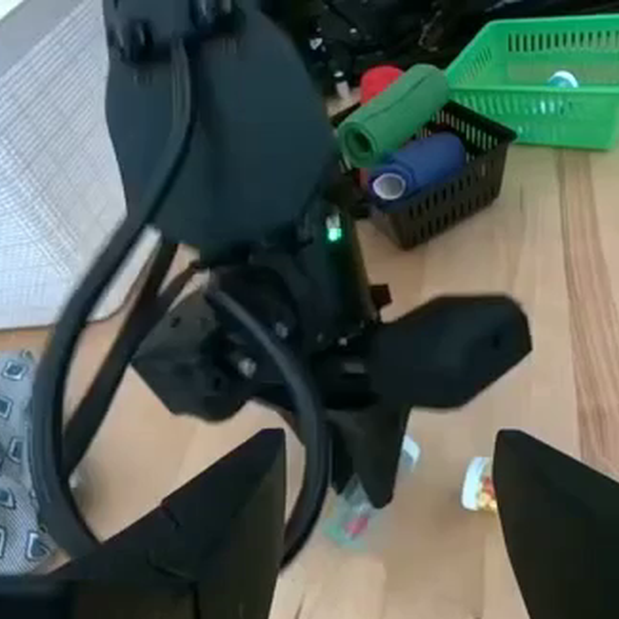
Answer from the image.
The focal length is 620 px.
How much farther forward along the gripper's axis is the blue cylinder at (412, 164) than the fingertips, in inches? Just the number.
14

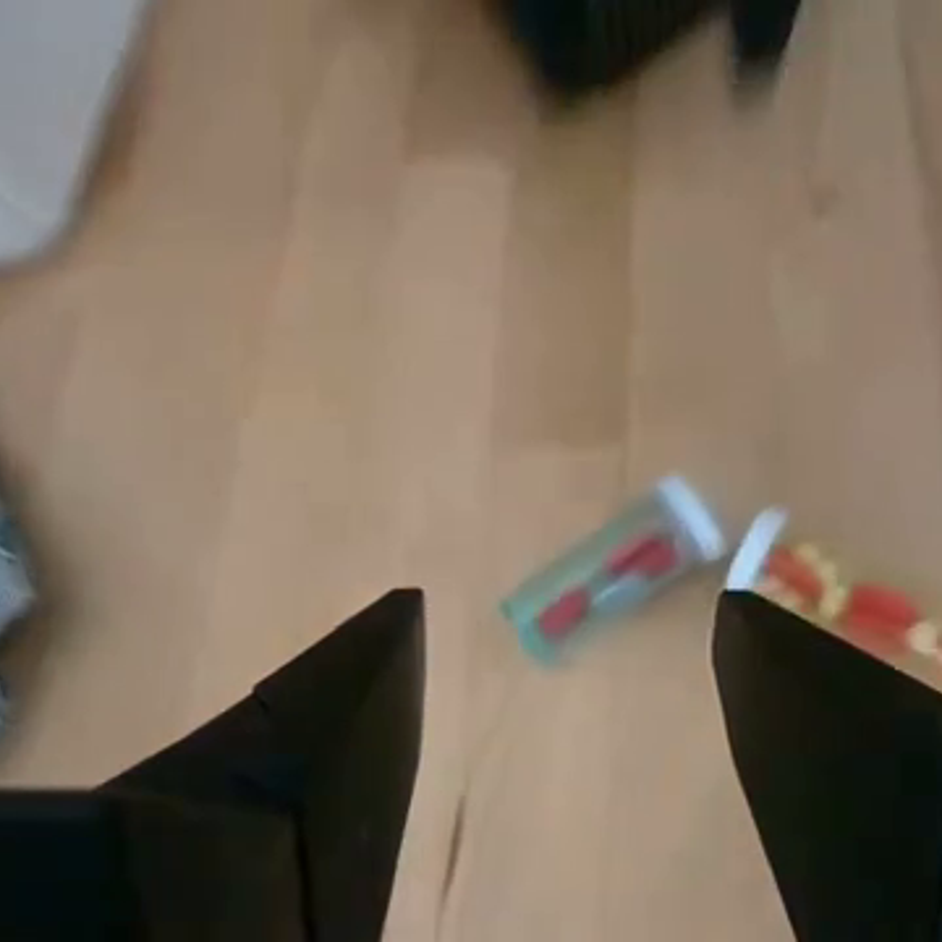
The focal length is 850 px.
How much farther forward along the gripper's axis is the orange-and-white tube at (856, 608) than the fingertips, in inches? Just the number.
4

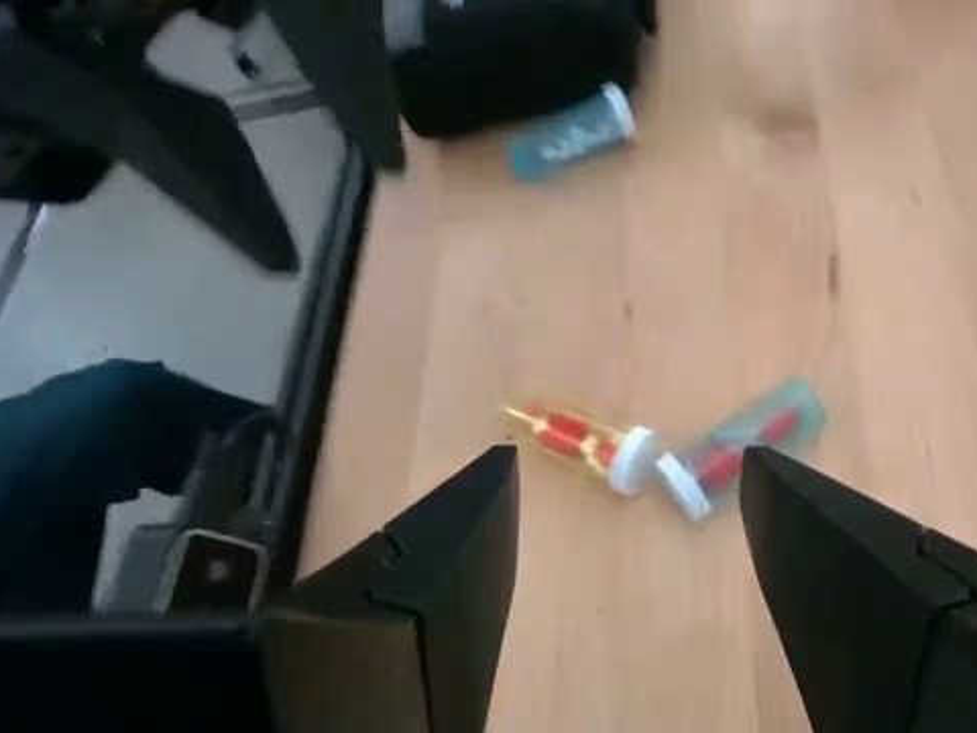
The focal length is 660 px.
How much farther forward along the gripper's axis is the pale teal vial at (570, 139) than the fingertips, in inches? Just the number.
10

